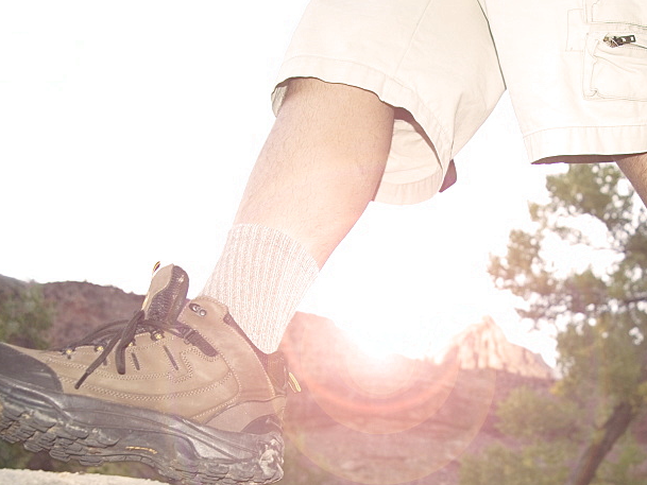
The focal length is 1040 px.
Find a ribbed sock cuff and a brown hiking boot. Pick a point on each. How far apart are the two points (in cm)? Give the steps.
Ribbed sock cuff: at (261, 281), depth ≈ 95.6 cm
Brown hiking boot: at (140, 393), depth ≈ 91.4 cm
Offset in the image plane ≈ 14.2 cm
Depth offset = 95.6 - 91.4 = 4.2 cm
Distance = √(offset in the image plane² + depth offset²) = √(14.2² + 4.2²) = 14.8 cm
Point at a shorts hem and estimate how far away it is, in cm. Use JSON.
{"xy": [625, 137], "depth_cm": 94.9}
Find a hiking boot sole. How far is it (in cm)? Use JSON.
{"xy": [114, 433], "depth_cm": 90.4}
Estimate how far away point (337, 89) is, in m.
0.98
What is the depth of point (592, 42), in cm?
93.8
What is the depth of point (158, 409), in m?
0.91
